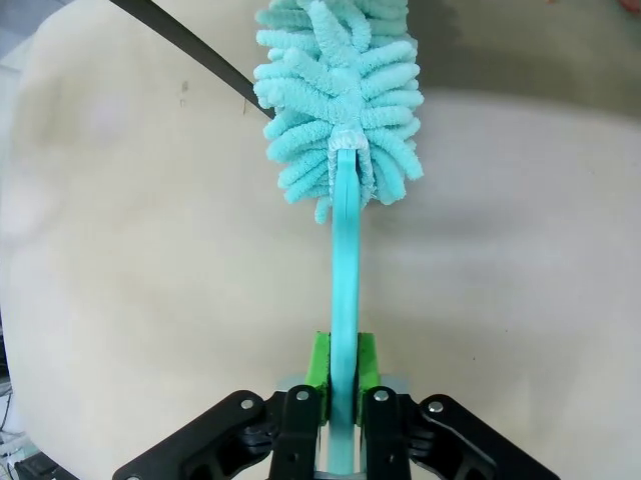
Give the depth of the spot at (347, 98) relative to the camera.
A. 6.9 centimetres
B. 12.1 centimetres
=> B
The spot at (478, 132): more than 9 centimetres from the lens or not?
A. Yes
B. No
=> A
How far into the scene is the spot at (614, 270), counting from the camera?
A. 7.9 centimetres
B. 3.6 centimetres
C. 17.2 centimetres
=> C
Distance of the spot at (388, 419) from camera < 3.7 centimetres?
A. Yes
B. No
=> B
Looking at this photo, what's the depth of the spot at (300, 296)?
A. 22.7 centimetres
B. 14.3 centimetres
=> A
